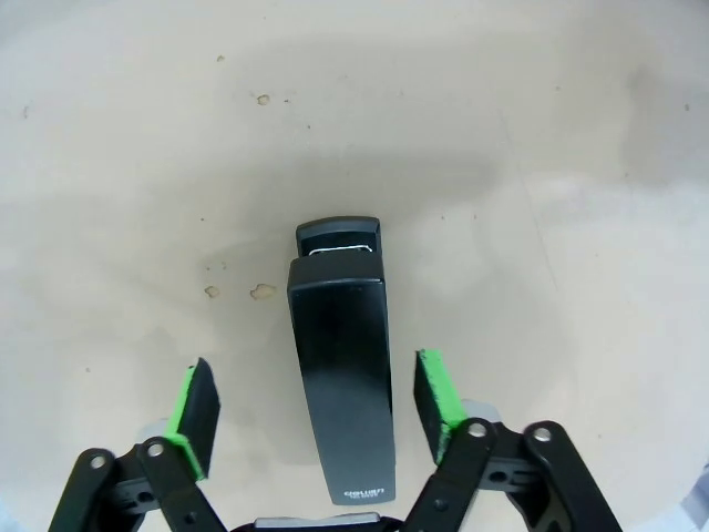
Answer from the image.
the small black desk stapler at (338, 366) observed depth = 11.7 centimetres
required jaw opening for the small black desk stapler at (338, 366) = 2.6 centimetres
